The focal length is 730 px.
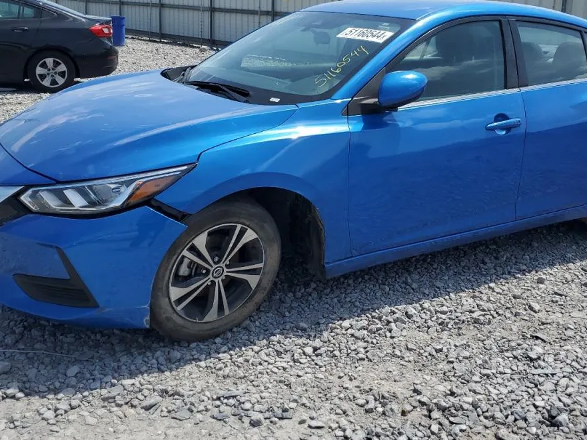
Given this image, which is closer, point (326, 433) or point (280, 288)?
point (326, 433)

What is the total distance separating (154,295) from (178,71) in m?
1.96

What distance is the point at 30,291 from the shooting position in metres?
3.31

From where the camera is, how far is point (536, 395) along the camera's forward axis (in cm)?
323

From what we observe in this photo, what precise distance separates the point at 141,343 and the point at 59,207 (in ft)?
2.71

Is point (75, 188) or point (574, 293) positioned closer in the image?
point (75, 188)

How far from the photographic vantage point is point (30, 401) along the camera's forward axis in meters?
3.09

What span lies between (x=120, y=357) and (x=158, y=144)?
1.02 metres

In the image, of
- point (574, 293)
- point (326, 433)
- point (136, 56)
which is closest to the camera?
point (326, 433)

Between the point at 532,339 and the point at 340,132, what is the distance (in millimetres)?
1457

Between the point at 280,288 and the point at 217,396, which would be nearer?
the point at 217,396

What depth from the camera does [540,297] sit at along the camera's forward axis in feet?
14.1

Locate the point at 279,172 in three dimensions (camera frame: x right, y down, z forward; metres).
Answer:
(-0.07, -0.23, 3.49)

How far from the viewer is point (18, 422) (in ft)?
9.67

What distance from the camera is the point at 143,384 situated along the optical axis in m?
3.25

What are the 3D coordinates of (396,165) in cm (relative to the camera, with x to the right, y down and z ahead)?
(54, -29, 383)

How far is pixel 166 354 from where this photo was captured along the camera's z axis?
11.5ft

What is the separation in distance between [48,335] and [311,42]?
219cm

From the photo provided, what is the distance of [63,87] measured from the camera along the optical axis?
36.1 feet

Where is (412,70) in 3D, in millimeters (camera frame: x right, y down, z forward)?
(648, -815, 3937)

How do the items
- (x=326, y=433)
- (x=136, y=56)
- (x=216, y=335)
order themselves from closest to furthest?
1. (x=326, y=433)
2. (x=216, y=335)
3. (x=136, y=56)

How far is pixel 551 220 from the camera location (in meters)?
4.72

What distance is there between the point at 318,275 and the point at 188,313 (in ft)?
2.46
